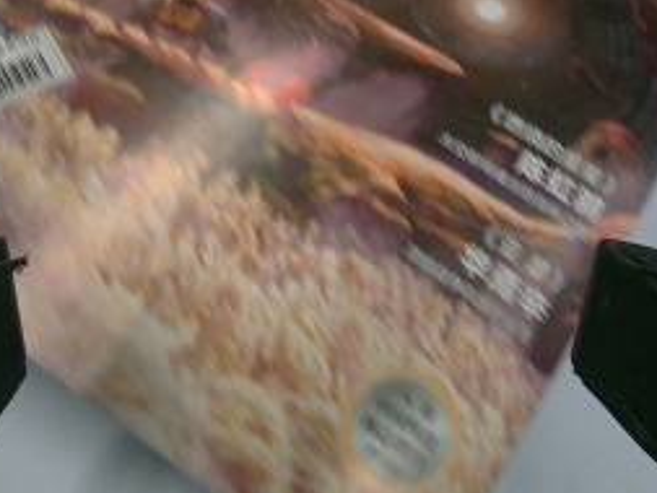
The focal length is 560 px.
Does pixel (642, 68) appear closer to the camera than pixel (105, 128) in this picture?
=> Nope.
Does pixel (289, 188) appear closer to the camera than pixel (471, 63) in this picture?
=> Yep.
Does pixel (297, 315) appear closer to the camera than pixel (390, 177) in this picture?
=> Yep.
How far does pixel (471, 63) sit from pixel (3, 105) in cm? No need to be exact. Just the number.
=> 13
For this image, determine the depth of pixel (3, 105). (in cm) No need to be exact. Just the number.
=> 14
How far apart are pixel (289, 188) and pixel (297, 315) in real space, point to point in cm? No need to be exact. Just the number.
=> 3
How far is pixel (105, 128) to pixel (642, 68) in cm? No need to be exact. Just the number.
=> 16
